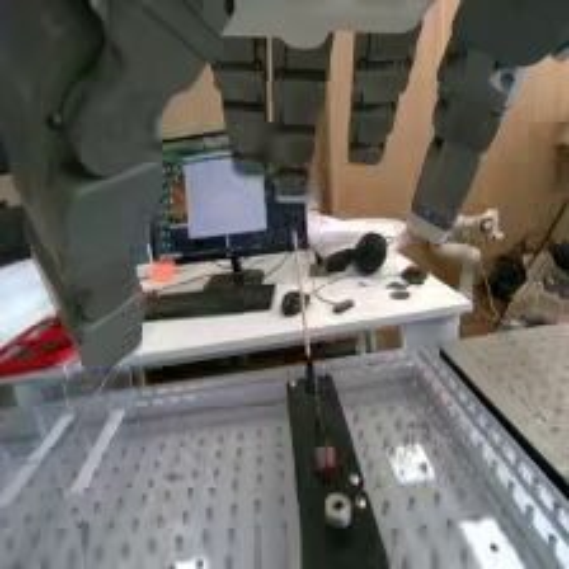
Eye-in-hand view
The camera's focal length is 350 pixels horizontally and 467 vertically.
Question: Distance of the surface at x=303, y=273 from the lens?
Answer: 50.3 in, roughly.

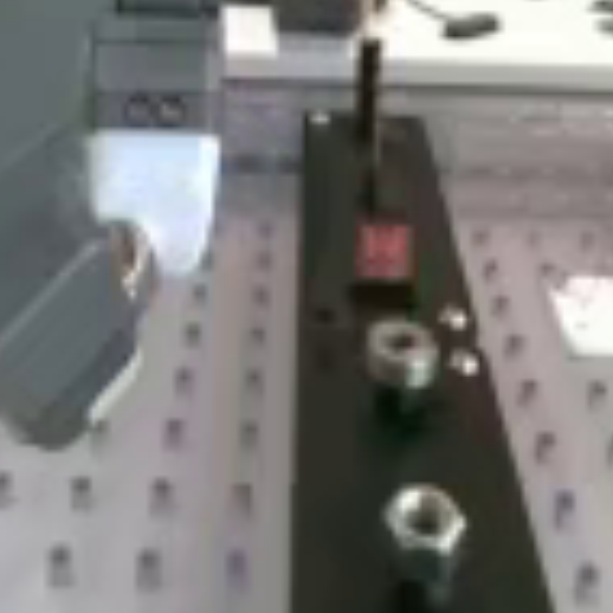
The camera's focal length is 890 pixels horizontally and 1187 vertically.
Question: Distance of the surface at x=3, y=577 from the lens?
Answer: 10.0 in, roughly.

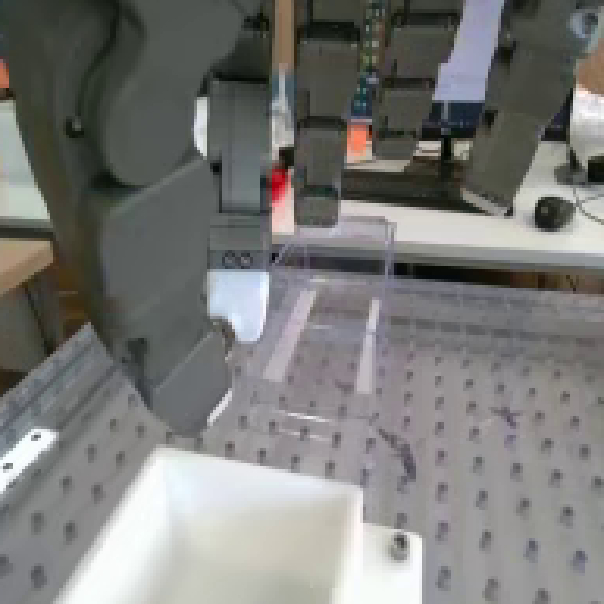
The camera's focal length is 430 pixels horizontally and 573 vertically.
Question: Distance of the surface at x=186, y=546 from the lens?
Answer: 9.4 in, roughly.

